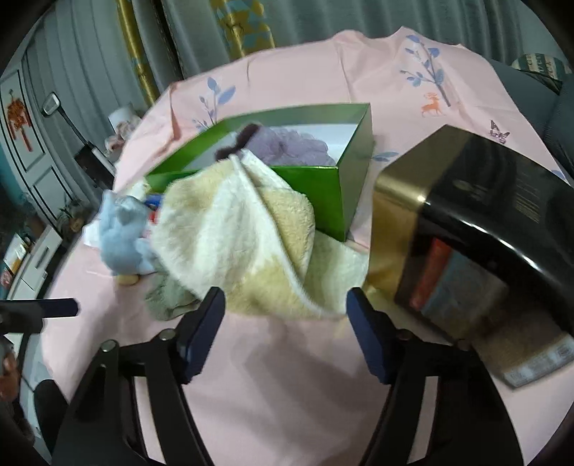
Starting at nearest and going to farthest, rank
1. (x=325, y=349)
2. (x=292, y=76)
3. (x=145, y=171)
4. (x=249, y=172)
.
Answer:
(x=325, y=349)
(x=249, y=172)
(x=292, y=76)
(x=145, y=171)

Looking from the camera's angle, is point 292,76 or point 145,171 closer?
point 292,76

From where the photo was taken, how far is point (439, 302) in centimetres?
8.9

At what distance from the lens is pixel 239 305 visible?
148 mm

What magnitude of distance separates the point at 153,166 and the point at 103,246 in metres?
0.398

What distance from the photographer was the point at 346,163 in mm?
155

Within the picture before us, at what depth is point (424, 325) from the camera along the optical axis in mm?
115

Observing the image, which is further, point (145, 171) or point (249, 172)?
point (145, 171)

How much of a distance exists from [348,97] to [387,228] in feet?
1.490

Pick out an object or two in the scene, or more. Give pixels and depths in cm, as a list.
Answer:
- towel (244,244): 13.1 cm
- black-and-gold tin (466,229): 6.2 cm
- box (323,186): 14.9 cm

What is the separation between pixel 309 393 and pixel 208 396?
6.9 centimetres

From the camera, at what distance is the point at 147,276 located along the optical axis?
0.704 feet

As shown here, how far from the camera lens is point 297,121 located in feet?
1.034

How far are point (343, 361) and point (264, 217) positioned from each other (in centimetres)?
10.2

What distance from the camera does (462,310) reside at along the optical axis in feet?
0.250

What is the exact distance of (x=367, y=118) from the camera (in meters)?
0.232

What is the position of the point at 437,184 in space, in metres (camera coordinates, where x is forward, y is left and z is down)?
(0.077, -0.063, -0.021)

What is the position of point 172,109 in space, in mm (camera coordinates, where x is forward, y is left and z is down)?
(544, 366, -397)
